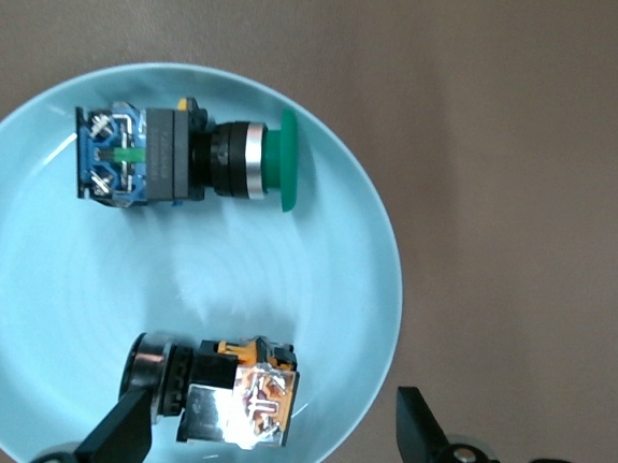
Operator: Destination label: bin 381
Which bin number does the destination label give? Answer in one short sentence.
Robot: The label gives bin 381.
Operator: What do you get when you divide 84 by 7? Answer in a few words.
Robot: Twelve
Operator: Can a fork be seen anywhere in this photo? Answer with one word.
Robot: No
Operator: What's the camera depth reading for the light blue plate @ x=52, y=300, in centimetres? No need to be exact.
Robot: 18 cm
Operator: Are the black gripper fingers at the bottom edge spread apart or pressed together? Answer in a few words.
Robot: Spread apart
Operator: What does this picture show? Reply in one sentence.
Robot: Two push-button switches, one with a green button and one with an orange part, lie on a light blue plate on a brownish surface, with black gripper fingers at the bottom edge.
